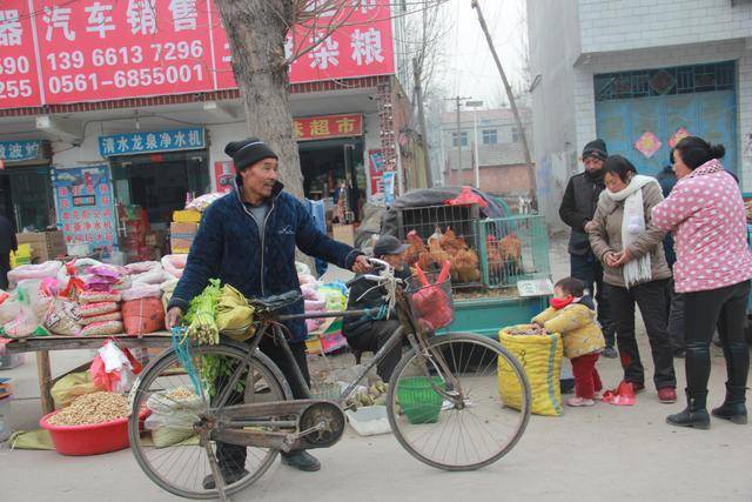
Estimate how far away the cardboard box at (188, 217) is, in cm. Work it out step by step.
Edges: (172, 215), (201, 216)
True size ≈ 34.7 cm
Size in the image = √((201 − 172)² + (216 − 215)²) = 29 px
Focal length ≈ 640 px
Distance = focal length × true size / size in the image = 640 × 34.7 / 29 = 765.8 cm
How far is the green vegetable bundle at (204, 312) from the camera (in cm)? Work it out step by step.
Edges: (211, 279), (206, 344)
True size ≈ 33.1 cm
Size in the image = √((211 − 206)² + (344 − 279)²) = 65 px
Distance = focal length × true size / size in the image = 640 × 33.1 / 65 = 325.9 cm
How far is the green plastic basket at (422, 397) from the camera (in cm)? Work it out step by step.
Edges: (419, 375), (419, 424)
True size ≈ 28.6 cm
Size in the image = 424 − 375 = 49 px
Distance = focal length × true size / size in the image = 640 × 28.6 / 49 = 373.6 cm
